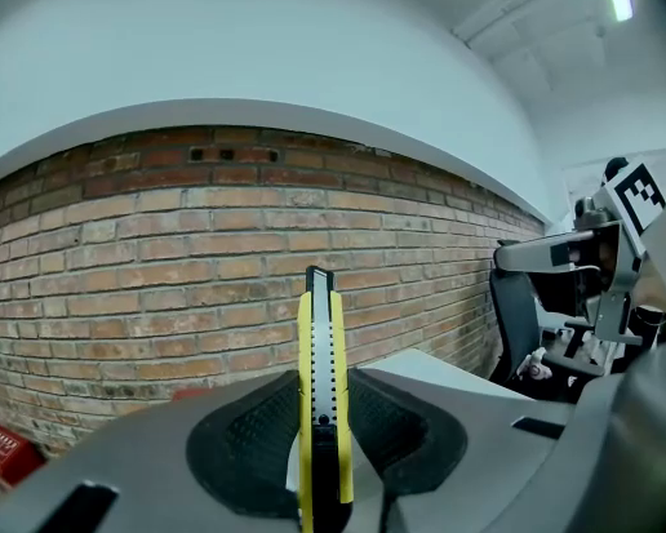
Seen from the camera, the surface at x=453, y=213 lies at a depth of 76.2 cm.
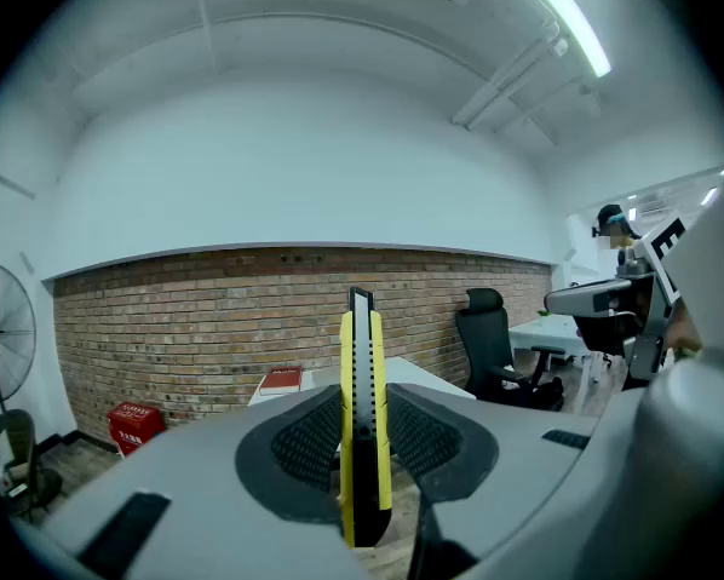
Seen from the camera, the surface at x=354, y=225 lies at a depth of 91.2 cm.
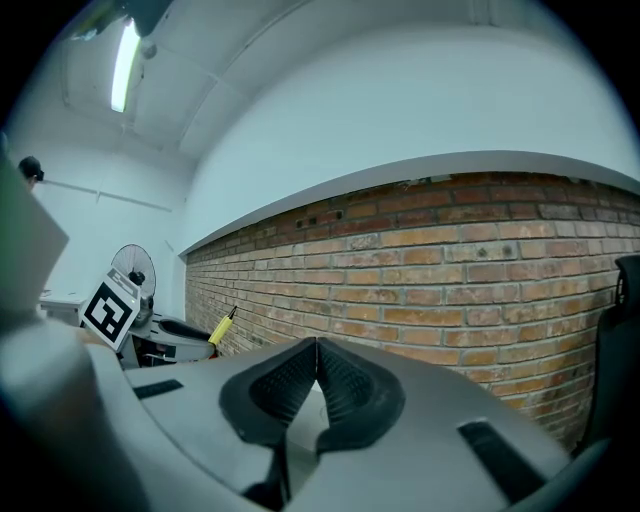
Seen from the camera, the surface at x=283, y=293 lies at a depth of 64.3 cm.
